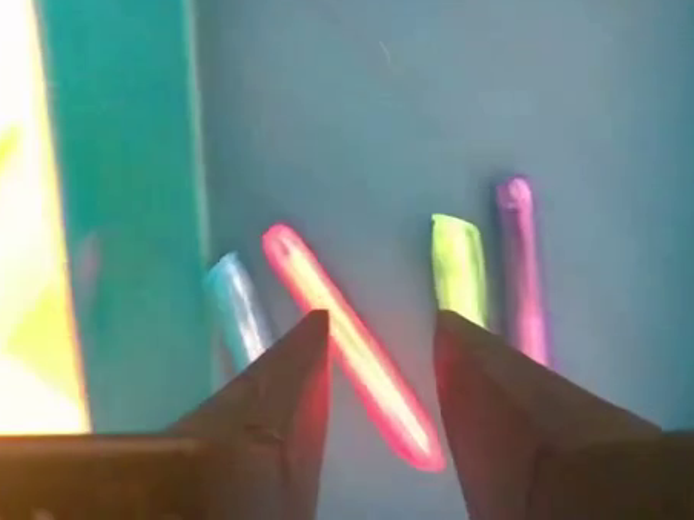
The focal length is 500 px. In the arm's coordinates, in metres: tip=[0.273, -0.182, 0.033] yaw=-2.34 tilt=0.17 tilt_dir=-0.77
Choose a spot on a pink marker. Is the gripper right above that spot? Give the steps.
Pink marker: at (352, 350)
Where the gripper would land: (372, 278)
Gap right in the picture ≈ -0.006 m
Gap up in the picture ≈ -0.023 m
Picture right, in the arm's axes = (cos(yaw), sin(yaw)) = (cos(-2.34), sin(-2.34)) = (-0.696, -0.718)
Picture up, in the arm's axes = (-sin(yaw), cos(yaw)) = (0.718, -0.696)
Move = gap right * picture right + gap up * picture up = -0.006 * (-0.696, -0.718) + (-0.023) * (0.718, -0.696) = (-0.012, 0.020) m
New position = tip + move = (0.273, -0.182) + (-0.012, 0.020) = (0.261, -0.162) m
Distance to move = sqrt((-0.012)^2 + 0.020^2) = 0.023 m
Lined up (within 0.02 m)? 0.023 >= 0.02, so no
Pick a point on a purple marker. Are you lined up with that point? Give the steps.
Purple marker: at (519, 275)
Where the gripper would land: (372, 278)
Gap right in the picture ≈ 0.044 m
Gap up in the picture ≈ 0.002 m
Picture right, in the arm's axes = (cos(yaw), sin(yaw)) = (cos(-2.34), sin(-2.34)) = (-0.696, -0.718)
Picture up, in the arm's axes = (-sin(yaw), cos(yaw)) = (0.718, -0.696)
Move = gap right * picture right + gap up * picture up = 0.044 * (-0.696, -0.718) + 0.002 * (0.718, -0.696) = (-0.029, -0.033) m
New position = tip + move = (0.273, -0.182) + (-0.029, -0.033) = (0.244, -0.215) m
Distance to move = sqrt((-0.029)^2 + (-0.033)^2) = 0.044 m
Lined up (within 0.02 m)? 0.044 >= 0.02, so no
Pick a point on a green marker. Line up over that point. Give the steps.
Green marker: at (458, 267)
Where the gripper would land: (372, 278)
Gap right in the picture ≈ 0.026 m
Gap up in the picture ≈ 0.004 m
Picture right, in the arm's axes = (cos(yaw), sin(yaw)) = (cos(-2.34), sin(-2.34)) = (-0.696, -0.718)
Picture up, in the arm's axes = (-sin(yaw), cos(yaw)) = (0.718, -0.696)
Move = gap right * picture right + gap up * picture up = 0.026 * (-0.696, -0.718) + 0.004 * (0.718, -0.696) = (-0.015, -0.021) m
New position = tip + move = (0.273, -0.182) + (-0.015, -0.021) = (0.258, -0.203) m
Distance to move = sqrt((-0.015)^2 + (-0.021)^2) = 0.026 m
Already lined up (within 0.02 m)? 0.026 >= 0.02, so no
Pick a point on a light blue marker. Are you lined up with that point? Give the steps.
Light blue marker: at (235, 309)
Where the gripper would land: (372, 278)
Gap right in the picture ≈ -0.041 m
Gap up in the picture ≈ -0.009 m
Picture right, in the arm's axes = (cos(yaw), sin(yaw)) = (cos(-2.34), sin(-2.34)) = (-0.696, -0.718)
Picture up, in the arm's axes = (-sin(yaw), cos(yaw)) = (0.718, -0.696)
Move = gap right * picture right + gap up * picture up = -0.041 * (-0.696, -0.718) + (-0.009) * (0.718, -0.696) = (0.022, 0.036) m
New position = tip + move = (0.273, -0.182) + (0.022, 0.036) = (0.295, -0.146) m
Distance to move = sqrt(0.022^2 + 0.036^2) = 0.042 m
Lined up (within 0.02 m)? 0.042 >= 0.02, so no
